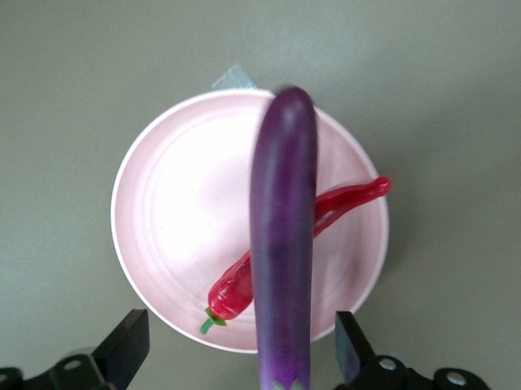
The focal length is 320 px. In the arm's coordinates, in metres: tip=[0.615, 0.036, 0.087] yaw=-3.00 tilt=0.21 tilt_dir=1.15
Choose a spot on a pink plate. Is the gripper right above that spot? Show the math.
Pink plate: pixel (180, 207)
Going straight down, the gripper lands at: (247, 302)
Error right in the image ≈ -0.062 m
Error up in the image ≈ 0.035 m
Image right, in the arm's axes = (cos(yaw), sin(yaw)) = (cos(-3.00), sin(-3.00)) = (-0.990, -0.141)
Image up, in the arm's axes = (-sin(yaw), cos(yaw)) = (0.141, -0.990)
Move = error right · image right + error up · image up = -0.062 · (-0.990, -0.141) + 0.035 · (0.141, -0.990) = (0.066, -0.026) m
New position = tip + move = (0.615, 0.036) + (0.066, -0.026) = (0.681, 0.010) m
Length of the move = √(0.066² + (-0.026)²) = 0.071 m
Lined up (within 0.02 m)? 0.071 ≥ 0.02, so no
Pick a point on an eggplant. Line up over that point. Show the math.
Eggplant: pixel (282, 188)
Going straight down, the gripper lands at: (247, 302)
Error right in the image ≈ 0.021 m
Error up in the image ≈ 0.070 m
Image right, in the arm's axes = (cos(yaw), sin(yaw)) = (cos(-3.00), sin(-3.00)) = (-0.990, -0.141)
Image up, in the arm's axes = (-sin(yaw), cos(yaw)) = (0.141, -0.990)
Move = error right · image right + error up · image up = 0.021 · (-0.990, -0.141) + 0.070 · (0.141, -0.990) = (-0.011, -0.072) m
New position = tip + move = (0.615, 0.036) + (-0.011, -0.072) = (0.604, -0.036) m
Length of the move = √((-0.011)² + (-0.072)²) = 0.073 m
Already lined up (within 0.02 m)? 0.073 ≥ 0.02, so no
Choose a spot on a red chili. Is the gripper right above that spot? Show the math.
Red chili: pixel (230, 296)
Going straight down, the gripper lands at: (247, 302)
Error right in the image ≈ -0.020 m
Error up in the image ≈ -0.024 m
Image right, in the arm's axes = (cos(yaw), sin(yaw)) = (cos(-3.00), sin(-3.00)) = (-0.990, -0.141)
Image up, in the arm's axes = (-sin(yaw), cos(yaw)) = (0.141, -0.990)
Move = error right · image right + error up · image up = -0.020 · (-0.990, -0.141) + (-0.024) · (0.141, -0.990) = (0.016, 0.027) m
New position = tip + move = (0.615, 0.036) + (0.016, 0.027) = (0.631, 0.063) m
Length of the move = √(0.016² + 0.027²) = 0.031 m
Lined up (within 0.02 m)? 0.031 ≥ 0.02, so no
